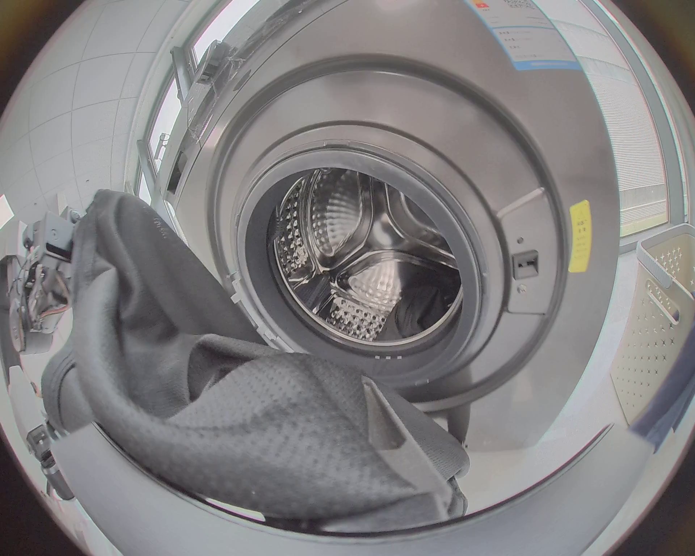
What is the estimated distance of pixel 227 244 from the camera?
0.264m

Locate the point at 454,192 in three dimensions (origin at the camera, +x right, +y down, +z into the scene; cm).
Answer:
(7.6, -6.1, 11.7)

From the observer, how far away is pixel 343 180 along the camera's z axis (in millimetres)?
447

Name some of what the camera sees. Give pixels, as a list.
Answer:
- cloth (275,428)

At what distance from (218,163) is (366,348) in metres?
0.367

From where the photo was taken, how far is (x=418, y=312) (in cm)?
35.8

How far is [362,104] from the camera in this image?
0.362 feet

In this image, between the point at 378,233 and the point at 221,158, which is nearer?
the point at 221,158

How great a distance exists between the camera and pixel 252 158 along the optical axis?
172mm

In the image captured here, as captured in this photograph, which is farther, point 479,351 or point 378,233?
point 378,233

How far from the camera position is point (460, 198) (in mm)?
117

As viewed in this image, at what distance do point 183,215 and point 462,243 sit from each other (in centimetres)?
43.9

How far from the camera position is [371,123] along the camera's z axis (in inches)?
4.60

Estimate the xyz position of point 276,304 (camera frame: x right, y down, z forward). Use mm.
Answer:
(-127, 50, 317)

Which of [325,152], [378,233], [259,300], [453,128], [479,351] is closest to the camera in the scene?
[453,128]

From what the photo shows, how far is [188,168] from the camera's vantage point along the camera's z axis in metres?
0.209

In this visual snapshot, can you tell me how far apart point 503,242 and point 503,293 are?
0.150ft

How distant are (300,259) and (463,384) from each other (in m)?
0.491
